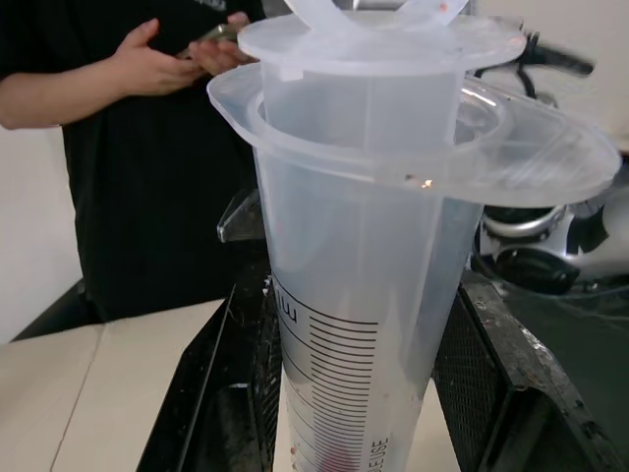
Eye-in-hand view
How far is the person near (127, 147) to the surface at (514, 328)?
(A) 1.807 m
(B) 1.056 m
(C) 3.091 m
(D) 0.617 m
D
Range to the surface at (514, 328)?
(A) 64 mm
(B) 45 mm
A
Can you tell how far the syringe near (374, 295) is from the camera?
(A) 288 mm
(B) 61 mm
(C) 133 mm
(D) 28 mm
B
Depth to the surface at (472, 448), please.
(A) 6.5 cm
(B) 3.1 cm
A
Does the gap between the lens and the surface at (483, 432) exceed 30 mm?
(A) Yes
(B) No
A
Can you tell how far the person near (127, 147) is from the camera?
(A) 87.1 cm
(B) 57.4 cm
B
